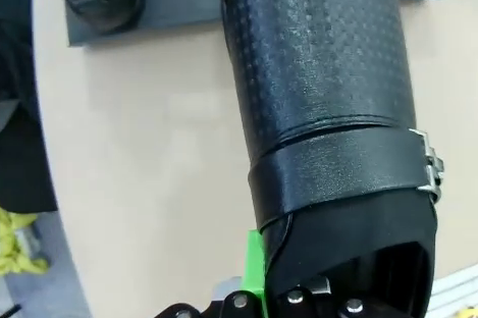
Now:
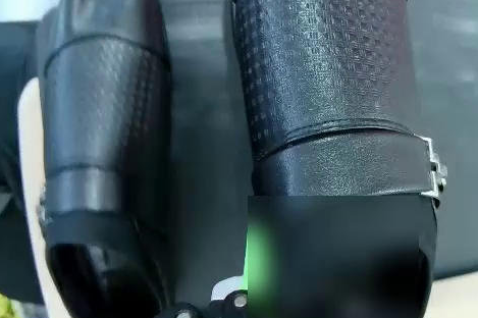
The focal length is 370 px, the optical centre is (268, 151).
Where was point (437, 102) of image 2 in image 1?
out of view
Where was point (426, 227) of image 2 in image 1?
on the gripper
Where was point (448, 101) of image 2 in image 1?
out of view
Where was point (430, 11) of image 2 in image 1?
out of view
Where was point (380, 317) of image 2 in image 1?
on the gripper
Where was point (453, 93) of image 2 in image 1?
out of view
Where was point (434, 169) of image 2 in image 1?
on the gripper
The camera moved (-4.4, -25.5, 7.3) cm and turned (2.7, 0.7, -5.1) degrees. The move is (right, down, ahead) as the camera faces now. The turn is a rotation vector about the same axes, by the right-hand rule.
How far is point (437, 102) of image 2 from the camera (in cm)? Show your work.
Same point in image 1: out of view, so can't triangulate
Estimated depth ≈ 26.6 cm
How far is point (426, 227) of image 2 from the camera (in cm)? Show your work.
Same point in image 1: it moves with the camera, so can't triangulate
Estimated depth ≈ 11.0 cm
